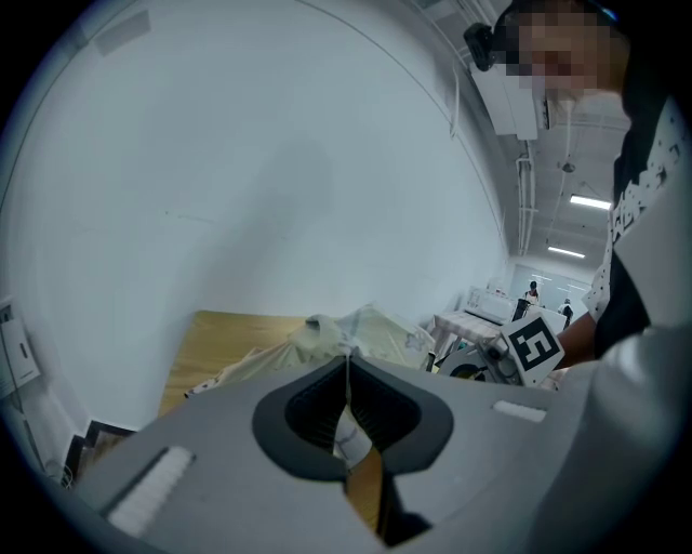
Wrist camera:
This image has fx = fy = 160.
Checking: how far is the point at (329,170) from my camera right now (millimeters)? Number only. 485
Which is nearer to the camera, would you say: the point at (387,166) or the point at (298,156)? point at (298,156)
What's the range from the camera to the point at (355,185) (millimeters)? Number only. 551
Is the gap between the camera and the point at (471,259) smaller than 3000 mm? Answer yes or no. Yes
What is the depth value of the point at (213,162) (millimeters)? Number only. 300
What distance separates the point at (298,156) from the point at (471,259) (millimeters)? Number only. 1763
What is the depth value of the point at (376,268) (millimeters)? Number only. 701
